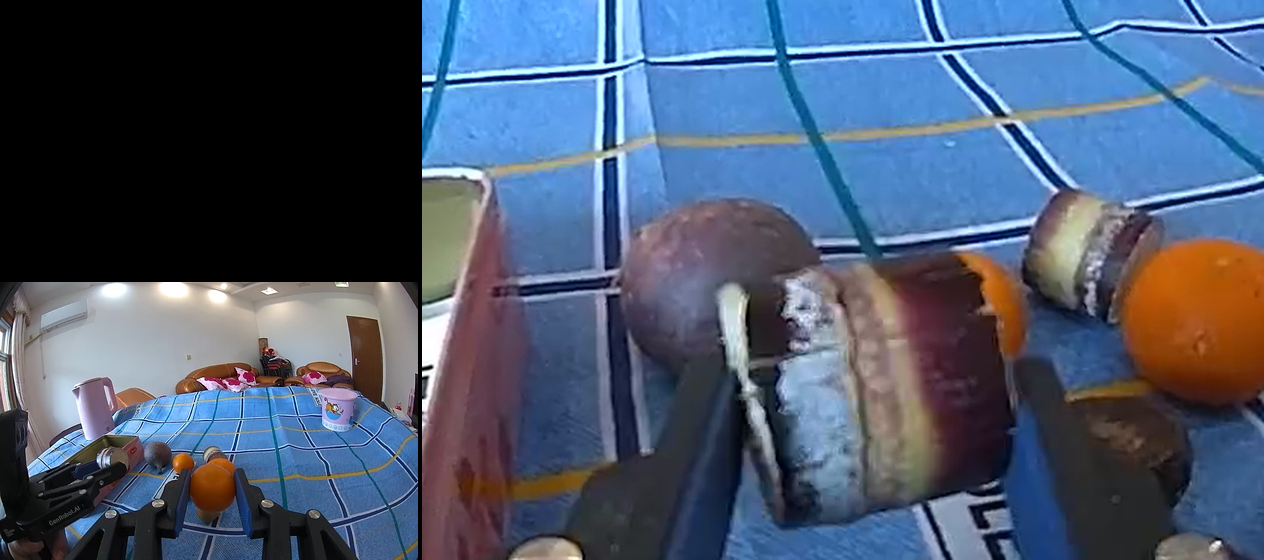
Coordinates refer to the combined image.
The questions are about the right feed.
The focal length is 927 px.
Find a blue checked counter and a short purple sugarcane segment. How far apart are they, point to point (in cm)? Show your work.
Blue checked counter: at (897, 88), depth ≈ 39.6 cm
Short purple sugarcane segment: at (890, 404), depth ≈ 10.3 cm
Offset across the image ≈ 5.8 cm
Depth offset = 39.6 - 10.3 = 29.3 cm
Distance = sqrt(offset across the image^2 + depth offset^2) = sqrt(5.8^2 + 29.3^2) = 29.9 cm
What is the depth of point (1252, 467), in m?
0.20
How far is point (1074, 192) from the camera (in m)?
0.26
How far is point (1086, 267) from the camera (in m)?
0.24
